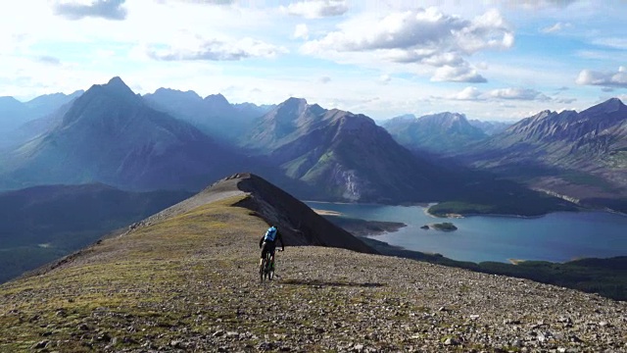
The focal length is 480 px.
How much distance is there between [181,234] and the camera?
63438 millimetres

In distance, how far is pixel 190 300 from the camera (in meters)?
24.3

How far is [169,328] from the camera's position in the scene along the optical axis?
18422 millimetres

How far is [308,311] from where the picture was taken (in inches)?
868

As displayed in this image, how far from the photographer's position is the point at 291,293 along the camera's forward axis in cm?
2675

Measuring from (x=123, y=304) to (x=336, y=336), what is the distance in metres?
11.1

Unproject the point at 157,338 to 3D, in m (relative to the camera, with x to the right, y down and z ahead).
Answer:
(-5.54, 5.75, 17.03)

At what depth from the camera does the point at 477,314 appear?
21922 mm

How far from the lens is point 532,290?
3045cm

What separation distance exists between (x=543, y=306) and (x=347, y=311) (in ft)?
35.3

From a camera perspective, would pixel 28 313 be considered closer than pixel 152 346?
No

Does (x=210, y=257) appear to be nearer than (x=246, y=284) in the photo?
No

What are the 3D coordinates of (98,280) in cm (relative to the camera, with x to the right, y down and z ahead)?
(-1465, 711, 3272)

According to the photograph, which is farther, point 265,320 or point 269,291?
point 269,291

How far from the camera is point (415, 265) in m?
42.8

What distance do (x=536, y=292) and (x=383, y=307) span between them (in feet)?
40.6

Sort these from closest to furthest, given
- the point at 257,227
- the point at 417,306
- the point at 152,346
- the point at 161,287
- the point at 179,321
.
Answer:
the point at 152,346
the point at 179,321
the point at 417,306
the point at 161,287
the point at 257,227

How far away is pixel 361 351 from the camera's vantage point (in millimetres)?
15523

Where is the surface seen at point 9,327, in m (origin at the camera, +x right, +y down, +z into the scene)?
(-11.98, 5.92, 18.91)

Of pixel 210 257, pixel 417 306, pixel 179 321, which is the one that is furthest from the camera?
pixel 210 257

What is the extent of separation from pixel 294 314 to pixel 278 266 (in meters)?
18.0

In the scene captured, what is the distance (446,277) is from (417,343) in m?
19.7

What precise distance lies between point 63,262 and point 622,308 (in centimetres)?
6010
